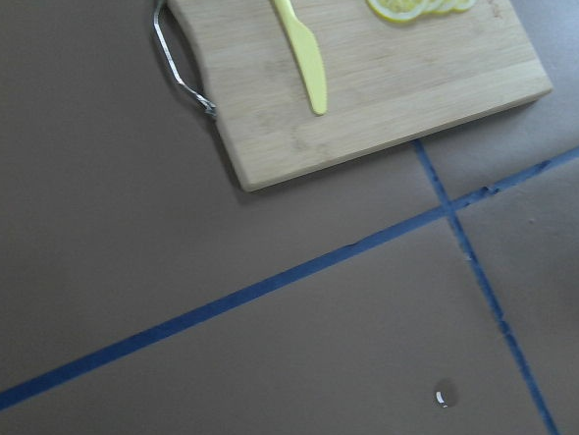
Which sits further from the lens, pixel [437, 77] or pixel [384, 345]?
pixel [437, 77]
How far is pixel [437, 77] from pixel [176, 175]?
24.4 cm
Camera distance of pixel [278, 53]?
36.3 cm
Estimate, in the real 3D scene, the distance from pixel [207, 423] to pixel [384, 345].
14.1 cm
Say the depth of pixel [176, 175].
33.4 cm
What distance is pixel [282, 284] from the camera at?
33.9 cm
